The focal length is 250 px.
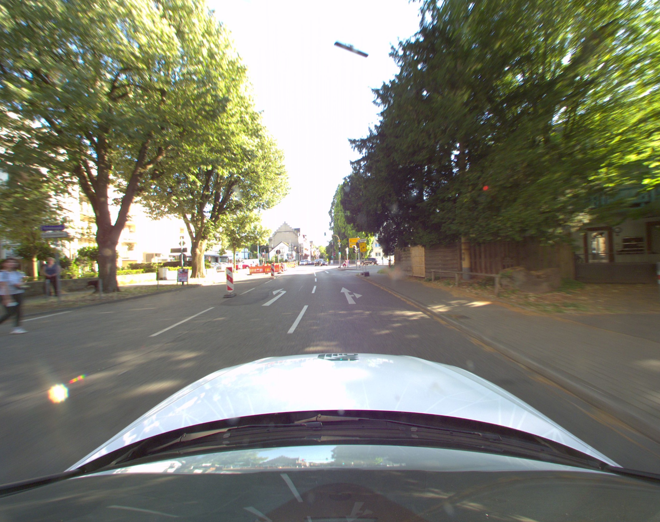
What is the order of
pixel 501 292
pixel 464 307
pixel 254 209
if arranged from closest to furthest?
pixel 464 307 → pixel 501 292 → pixel 254 209

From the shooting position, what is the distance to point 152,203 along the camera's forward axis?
2430cm

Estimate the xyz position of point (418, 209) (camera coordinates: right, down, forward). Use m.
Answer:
(4.66, -2.74, 13.77)

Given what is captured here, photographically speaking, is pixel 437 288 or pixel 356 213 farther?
pixel 356 213

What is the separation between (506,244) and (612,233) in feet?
35.4

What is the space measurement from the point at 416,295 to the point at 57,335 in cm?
935

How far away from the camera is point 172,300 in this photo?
382 inches

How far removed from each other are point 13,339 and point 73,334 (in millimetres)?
1109

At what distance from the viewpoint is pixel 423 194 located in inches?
416

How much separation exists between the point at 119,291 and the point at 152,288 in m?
1.76

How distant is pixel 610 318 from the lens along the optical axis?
184 inches

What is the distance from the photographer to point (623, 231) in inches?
580

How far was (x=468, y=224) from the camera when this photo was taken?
8450 mm

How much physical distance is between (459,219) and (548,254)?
13.3ft

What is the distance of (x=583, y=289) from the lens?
7.57 meters

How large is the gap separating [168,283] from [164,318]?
510 inches

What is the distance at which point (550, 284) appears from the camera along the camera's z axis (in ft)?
25.1

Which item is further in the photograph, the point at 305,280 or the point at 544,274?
the point at 305,280

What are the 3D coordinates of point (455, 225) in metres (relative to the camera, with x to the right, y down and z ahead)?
(4.25, -1.19, 8.66)

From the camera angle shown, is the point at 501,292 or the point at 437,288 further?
the point at 437,288

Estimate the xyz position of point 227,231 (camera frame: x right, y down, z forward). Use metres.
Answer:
(-12.84, -3.26, 29.62)

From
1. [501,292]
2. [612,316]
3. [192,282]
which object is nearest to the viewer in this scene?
[612,316]

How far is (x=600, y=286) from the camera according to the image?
25.6 feet
